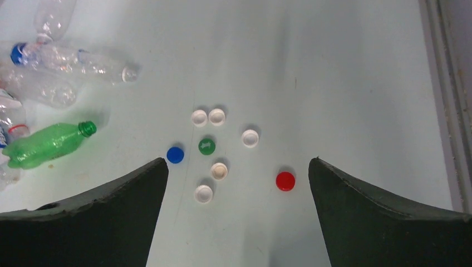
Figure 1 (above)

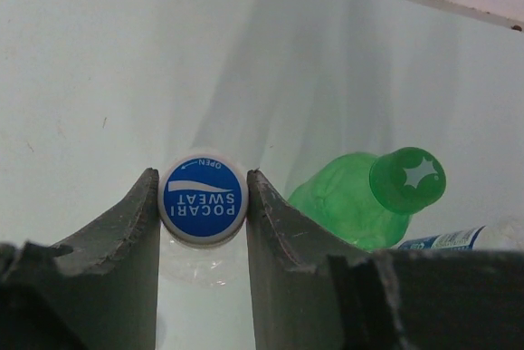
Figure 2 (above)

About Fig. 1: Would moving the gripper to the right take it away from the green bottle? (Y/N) Y
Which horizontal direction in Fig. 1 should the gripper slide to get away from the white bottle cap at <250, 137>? left
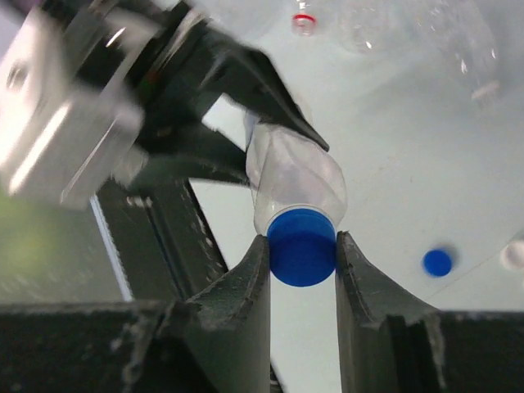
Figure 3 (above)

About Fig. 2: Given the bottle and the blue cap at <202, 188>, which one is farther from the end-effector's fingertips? the bottle
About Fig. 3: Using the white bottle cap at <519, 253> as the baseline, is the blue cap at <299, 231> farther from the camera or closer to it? closer
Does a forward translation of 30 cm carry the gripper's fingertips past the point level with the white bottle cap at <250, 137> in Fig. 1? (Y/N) Y
